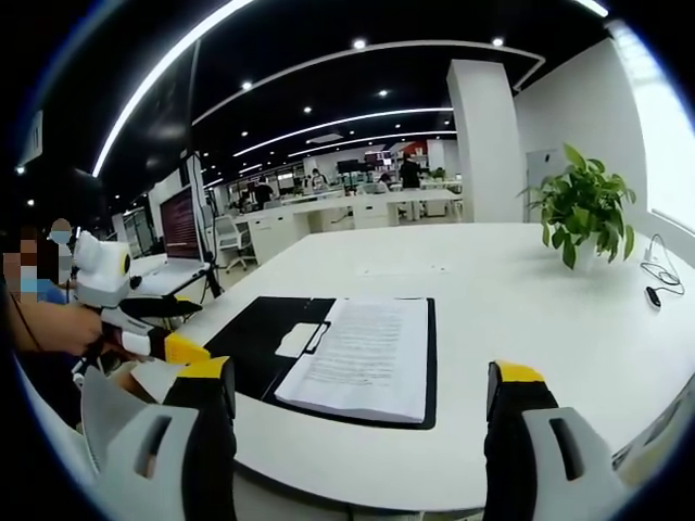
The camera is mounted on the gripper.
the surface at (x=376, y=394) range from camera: 10.9 inches
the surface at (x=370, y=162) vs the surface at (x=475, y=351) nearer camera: the surface at (x=475, y=351)
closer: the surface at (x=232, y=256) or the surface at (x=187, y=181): the surface at (x=187, y=181)
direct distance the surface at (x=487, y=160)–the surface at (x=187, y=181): 114.2 inches
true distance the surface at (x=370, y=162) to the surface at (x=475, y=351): 212.6 inches
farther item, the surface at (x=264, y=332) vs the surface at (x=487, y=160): the surface at (x=487, y=160)
